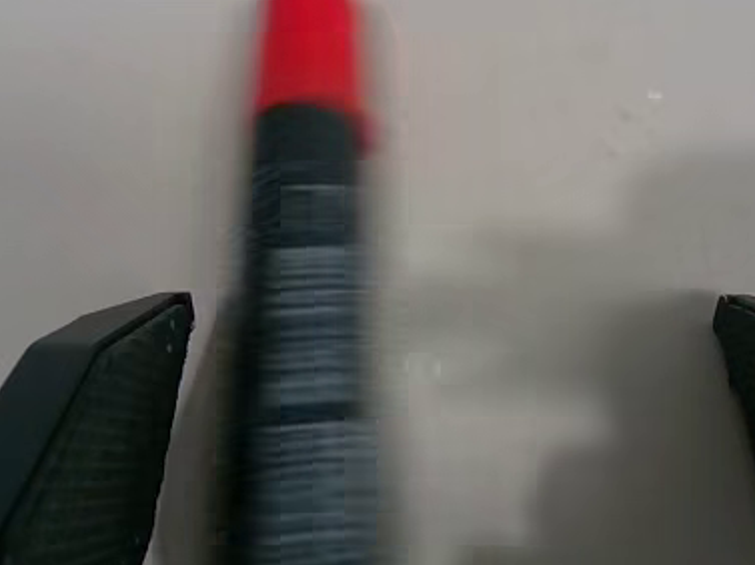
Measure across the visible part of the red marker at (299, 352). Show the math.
Real size ≈ 1.6 cm
Opposite edges: (233, 351), (370, 355)
Apparent size = √((370 - 233)² + (355 - 351)²) = 137 px
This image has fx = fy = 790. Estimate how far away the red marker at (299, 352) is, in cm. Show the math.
Depth = focal length · real size / apparent size = 790 · 1.6 / 137 = 9.2 cm
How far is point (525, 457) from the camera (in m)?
0.095
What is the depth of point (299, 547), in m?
0.079
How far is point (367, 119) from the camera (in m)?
0.111
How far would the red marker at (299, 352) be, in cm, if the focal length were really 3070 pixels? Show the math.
Depth = focal length · real size / apparent size = 3070 · 1.6 / 137 = 35.9 cm
